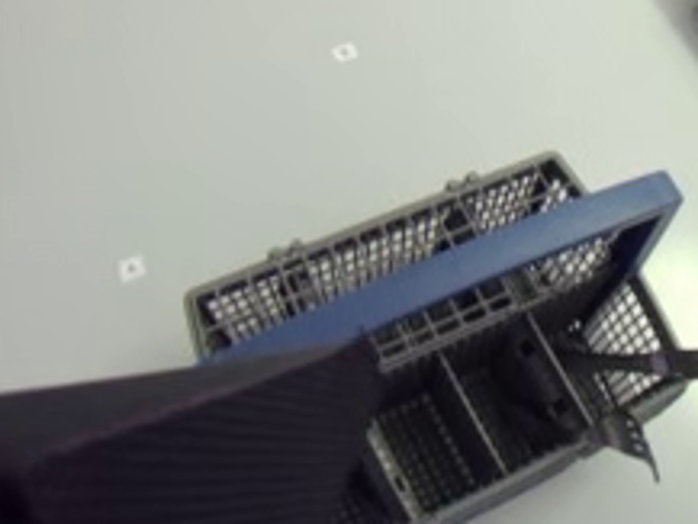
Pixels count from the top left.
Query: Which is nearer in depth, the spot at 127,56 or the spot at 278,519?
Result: the spot at 278,519
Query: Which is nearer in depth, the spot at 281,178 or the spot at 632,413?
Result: the spot at 632,413
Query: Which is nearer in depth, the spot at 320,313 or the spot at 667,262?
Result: the spot at 320,313
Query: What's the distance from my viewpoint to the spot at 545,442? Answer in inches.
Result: 15.8 inches
